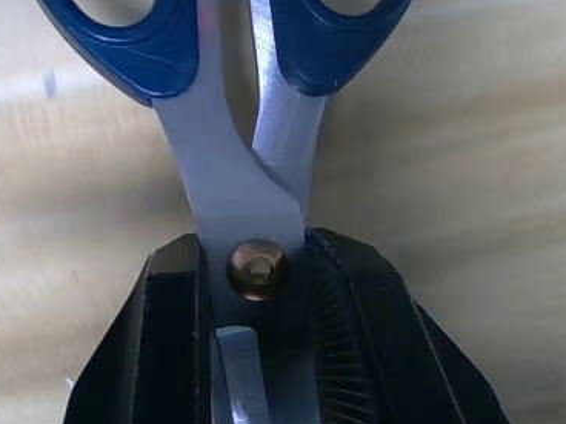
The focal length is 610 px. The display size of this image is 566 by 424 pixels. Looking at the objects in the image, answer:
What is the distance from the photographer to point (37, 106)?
125 millimetres

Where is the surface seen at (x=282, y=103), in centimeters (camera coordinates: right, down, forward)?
(0.0, -1.7, 9.3)

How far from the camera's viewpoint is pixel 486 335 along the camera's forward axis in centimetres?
12.7

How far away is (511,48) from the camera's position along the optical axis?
0.462 ft

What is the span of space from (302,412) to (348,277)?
31 millimetres

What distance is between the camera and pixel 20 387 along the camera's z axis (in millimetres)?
114

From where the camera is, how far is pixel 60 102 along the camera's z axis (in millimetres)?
125

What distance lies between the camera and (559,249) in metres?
0.133

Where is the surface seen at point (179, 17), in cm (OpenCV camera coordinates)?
(-1.5, -2.9, 8.8)

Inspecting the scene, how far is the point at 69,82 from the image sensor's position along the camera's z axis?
4.98 inches

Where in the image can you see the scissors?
[233, 59]

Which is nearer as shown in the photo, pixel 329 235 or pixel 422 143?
pixel 329 235

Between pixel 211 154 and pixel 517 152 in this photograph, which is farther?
pixel 517 152

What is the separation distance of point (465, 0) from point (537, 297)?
6.7 centimetres

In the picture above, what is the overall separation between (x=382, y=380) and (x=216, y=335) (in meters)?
0.034

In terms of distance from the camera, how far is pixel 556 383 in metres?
0.128

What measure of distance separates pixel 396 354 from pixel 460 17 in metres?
0.096

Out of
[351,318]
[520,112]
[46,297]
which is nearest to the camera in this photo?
[351,318]
